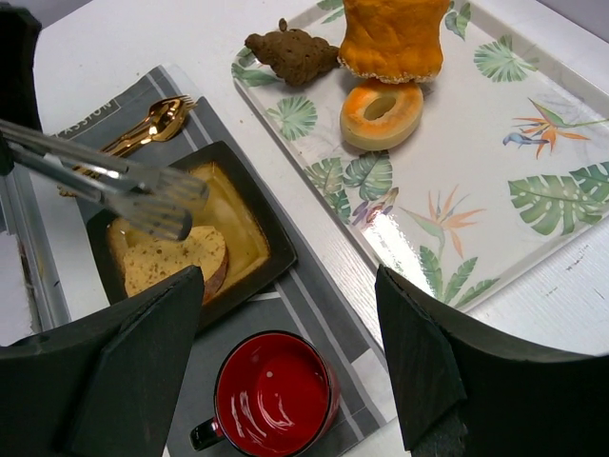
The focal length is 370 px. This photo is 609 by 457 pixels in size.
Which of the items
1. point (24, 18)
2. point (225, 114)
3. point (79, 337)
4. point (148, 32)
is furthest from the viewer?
point (148, 32)

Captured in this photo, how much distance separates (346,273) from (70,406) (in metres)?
0.330

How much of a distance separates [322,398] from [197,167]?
29.3 cm

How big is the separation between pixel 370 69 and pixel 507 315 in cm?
27.7

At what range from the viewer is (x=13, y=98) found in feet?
1.091

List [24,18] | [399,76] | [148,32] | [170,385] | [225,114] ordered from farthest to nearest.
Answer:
1. [148,32]
2. [225,114]
3. [399,76]
4. [24,18]
5. [170,385]

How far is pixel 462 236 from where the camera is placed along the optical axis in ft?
1.211

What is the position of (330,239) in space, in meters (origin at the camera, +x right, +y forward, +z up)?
(0.028, 0.399, -0.006)

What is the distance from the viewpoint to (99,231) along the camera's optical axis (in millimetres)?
436

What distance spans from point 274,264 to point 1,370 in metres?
0.330

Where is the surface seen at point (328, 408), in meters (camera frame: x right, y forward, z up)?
(0.017, 0.256, -0.121)

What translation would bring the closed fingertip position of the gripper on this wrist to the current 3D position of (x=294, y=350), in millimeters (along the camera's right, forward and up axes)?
(-3, 178, -86)

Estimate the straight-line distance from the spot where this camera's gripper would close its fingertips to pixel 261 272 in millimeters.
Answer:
233

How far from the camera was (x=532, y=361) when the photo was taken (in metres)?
0.056

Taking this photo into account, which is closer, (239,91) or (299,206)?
(299,206)

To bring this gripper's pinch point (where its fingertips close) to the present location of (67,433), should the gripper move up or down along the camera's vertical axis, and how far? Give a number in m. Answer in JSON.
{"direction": "down", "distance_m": 0.019}

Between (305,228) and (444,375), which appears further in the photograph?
(305,228)

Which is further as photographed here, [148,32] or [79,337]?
[148,32]

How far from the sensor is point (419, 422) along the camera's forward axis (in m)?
0.097

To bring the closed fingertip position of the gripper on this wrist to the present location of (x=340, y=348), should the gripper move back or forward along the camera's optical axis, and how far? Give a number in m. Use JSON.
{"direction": "forward", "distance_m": 0.198}

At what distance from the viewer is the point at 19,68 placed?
32.2cm

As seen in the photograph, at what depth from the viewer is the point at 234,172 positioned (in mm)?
431

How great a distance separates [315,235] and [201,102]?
0.263 metres

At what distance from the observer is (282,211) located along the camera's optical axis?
412 mm

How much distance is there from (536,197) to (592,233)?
58 mm

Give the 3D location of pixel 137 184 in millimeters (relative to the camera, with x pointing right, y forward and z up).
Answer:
(-144, 320, 43)

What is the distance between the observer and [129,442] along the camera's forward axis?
0.283 feet
